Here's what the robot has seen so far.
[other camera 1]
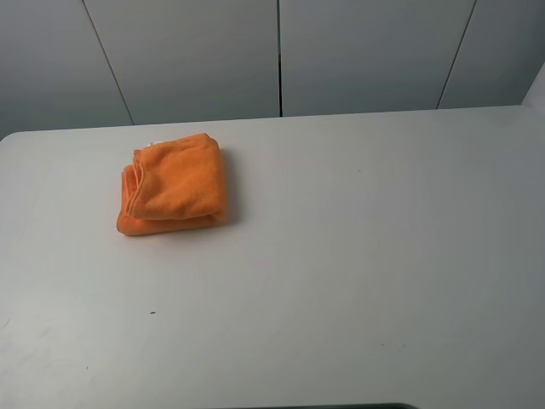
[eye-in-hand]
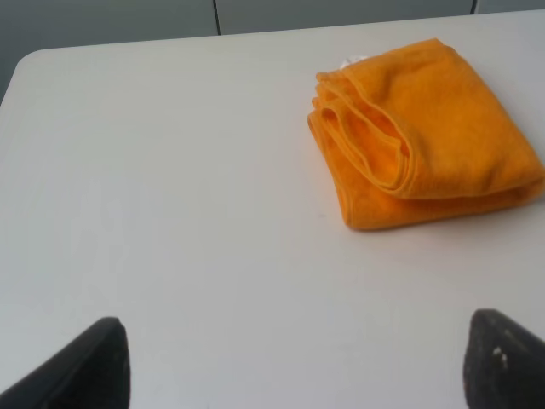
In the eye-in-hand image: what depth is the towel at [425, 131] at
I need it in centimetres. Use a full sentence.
Relative to the camera, the towel at [425, 131] sits at a depth of 45.1cm.
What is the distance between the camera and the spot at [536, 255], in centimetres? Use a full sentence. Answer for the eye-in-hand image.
The spot at [536, 255] has a depth from the camera of 44.2cm.
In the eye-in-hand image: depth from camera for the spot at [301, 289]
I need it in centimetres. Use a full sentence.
From where the picture was taken, the spot at [301, 289] is about 42.7cm away.
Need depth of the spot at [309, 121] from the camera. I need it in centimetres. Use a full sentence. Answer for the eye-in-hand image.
The distance between the lens and the spot at [309, 121] is 52.9cm.
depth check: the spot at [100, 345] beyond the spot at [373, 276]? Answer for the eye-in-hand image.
no
